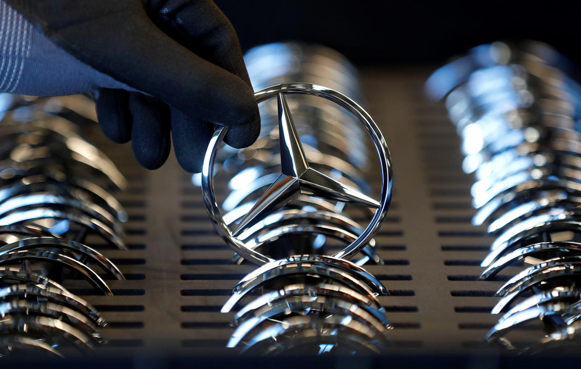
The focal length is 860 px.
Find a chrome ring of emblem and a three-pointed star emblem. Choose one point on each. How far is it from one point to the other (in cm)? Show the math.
Chrome ring of emblem: pixel (295, 175), depth ≈ 36.3 cm
Three-pointed star emblem: pixel (297, 178), depth ≈ 36.2 cm
Offset across the image ≈ 0.2 cm
Depth offset = 36.3 - 36.2 = 0.1 cm
Distance = sqrt(offset across the image^2 + depth offset^2) = sqrt(0.2^2 + 0.1^2) = 0.2 cm
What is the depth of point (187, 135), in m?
0.39
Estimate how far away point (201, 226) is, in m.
0.43
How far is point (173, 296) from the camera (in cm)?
37.4
